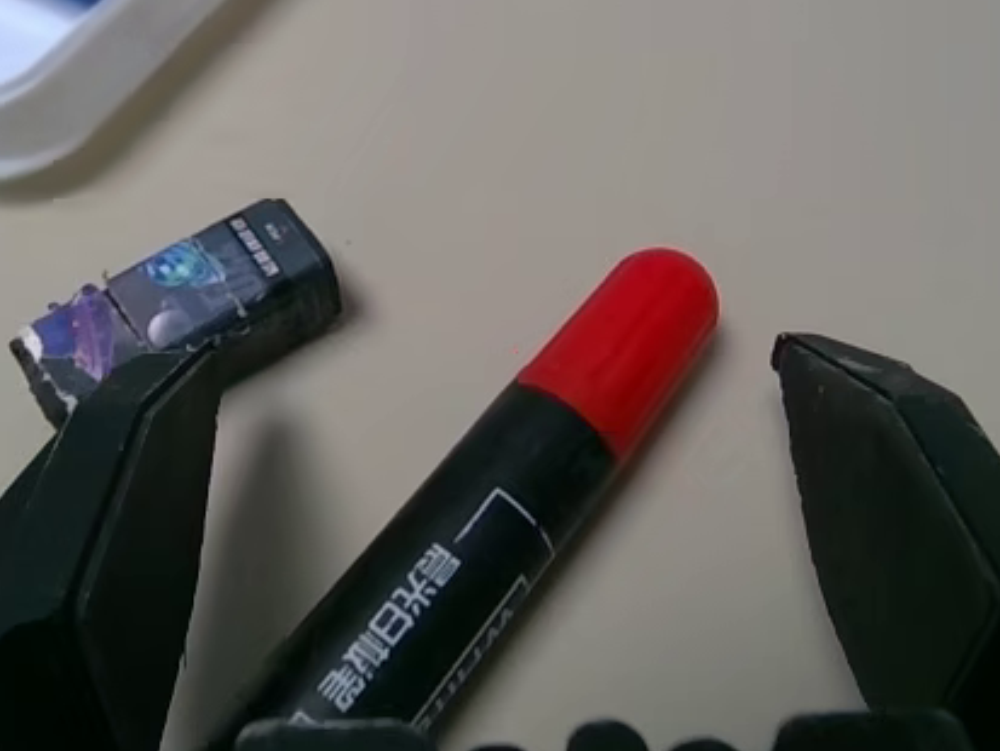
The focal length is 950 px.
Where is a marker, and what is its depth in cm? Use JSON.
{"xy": [621, 342], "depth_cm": 12.2}
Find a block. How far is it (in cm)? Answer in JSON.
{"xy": [175, 296], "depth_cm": 12.7}
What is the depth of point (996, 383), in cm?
12.9
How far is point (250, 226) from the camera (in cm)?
13.4
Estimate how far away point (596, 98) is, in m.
0.16
